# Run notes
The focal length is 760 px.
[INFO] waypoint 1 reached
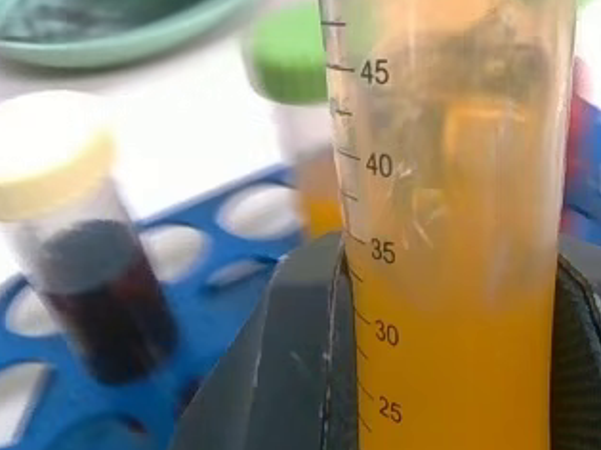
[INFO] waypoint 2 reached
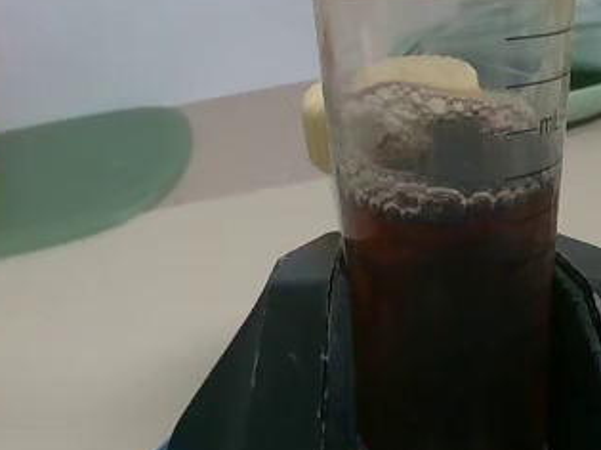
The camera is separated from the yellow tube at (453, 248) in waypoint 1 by 3.0 inches.
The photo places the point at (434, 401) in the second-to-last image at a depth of 3.2 inches.
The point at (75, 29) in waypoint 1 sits 17.5 inches from the camera.
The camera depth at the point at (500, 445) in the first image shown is 3.3 inches.
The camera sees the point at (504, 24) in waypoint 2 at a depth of 2.7 inches.
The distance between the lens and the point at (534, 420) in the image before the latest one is 3.3 inches.
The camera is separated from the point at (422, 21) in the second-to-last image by 2.7 inches.
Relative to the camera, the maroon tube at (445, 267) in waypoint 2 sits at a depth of 2.9 inches.
